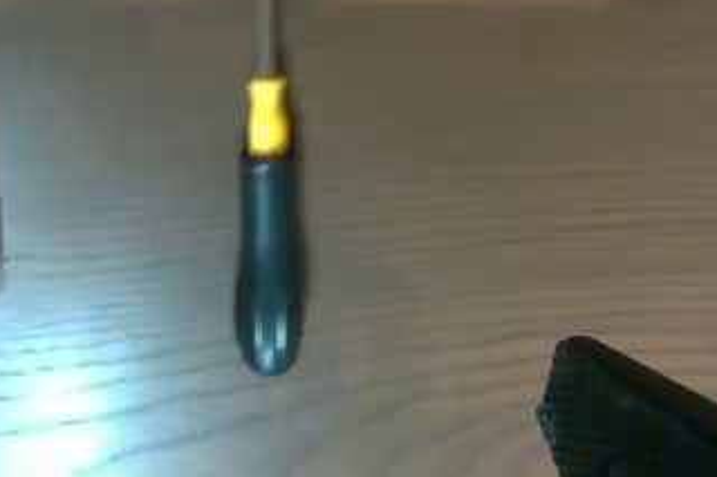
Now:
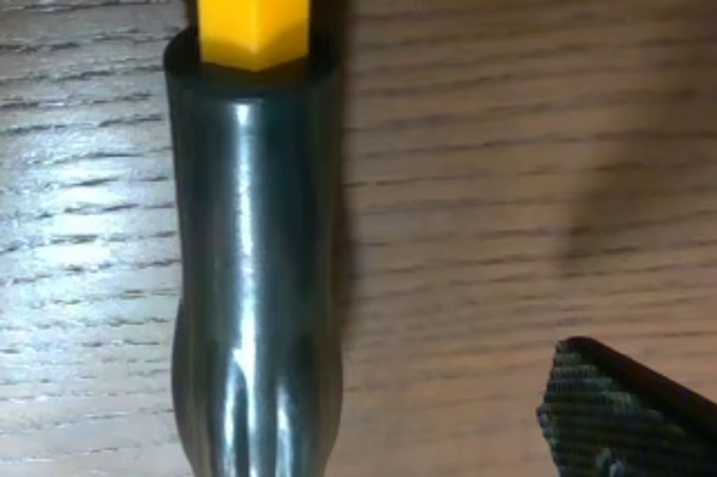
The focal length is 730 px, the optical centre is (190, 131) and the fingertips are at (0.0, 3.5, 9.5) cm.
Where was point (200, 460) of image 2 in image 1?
[243, 338]
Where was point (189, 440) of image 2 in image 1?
[240, 334]
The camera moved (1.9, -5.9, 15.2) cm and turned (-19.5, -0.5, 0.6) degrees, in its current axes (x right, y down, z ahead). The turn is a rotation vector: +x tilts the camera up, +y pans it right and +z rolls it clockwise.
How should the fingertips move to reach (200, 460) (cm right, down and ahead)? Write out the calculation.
In image 1: (243, 338)
Lens distortion: small
Corrected for the turn = (243, 338) rotated by (19.5, 0.5, -0.6) degrees = (248, 84)
Shift in y = 84 - 460 = -376 px
Pixels from centre = 84 - 131 = -47 px
Depth = (focal length * move down - pixels from centre * move ahead) / shift = (730 * (-5.9) - (-47) * 15.2) / (-376) = (-4307 - (-714.4)) / (-376) = -3592.6 / (-376) = 9.6 cm
Right of the camera = (x - centre x) * depth / focal length = (200 - 190) * 9.6 / 730 = 0.1 cm
Down from the camera = (y - centre y) * depth / focal length = (460 - 131) * 9.6 / 730 = 4.3 cm
Offset = (right, down, depth) - fingertips = (0.1, 4.3, 9.6) - (0.0, 3.5, 9.5) = (0.1, 0.8, 0.1) cm
Would the fingertips close on that exact spot? yes
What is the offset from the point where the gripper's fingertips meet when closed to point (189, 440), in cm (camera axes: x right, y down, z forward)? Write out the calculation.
In image 1: (240, 334)
Lens distortion: small
Corrected for the turn = (240, 334) rotated by (19.5, 0.5, -0.6) degrees = (245, 80)
Shift in y = 80 - 440 = -360 px
Pixels from centre = 80 - 131 = -51 px
Depth = (focal length * move down - pixels from centre * move ahead) / shift = (730 * (-5.9) - (-51) * 15.2) / (-360) = (-4307 - (-775.2)) / (-360) = -3531.8 / (-360) = 9.8 cm
Right of the camera = (x - centre x) * depth / focal length = (189 - 190) * 9.8 / 730 = 0.0 cm
Down from the camera = (y - centre y) * depth / focal length = (440 - 131) * 9.8 / 730 = 4.1 cm
Offset = (right, down, depth) - fingertips = (0.0, 4.1, 9.8) - (0.0, 3.5, 9.5) = (0.0, 0.6, 0.3) cm
Would the fingertips close on that exact spot? yes
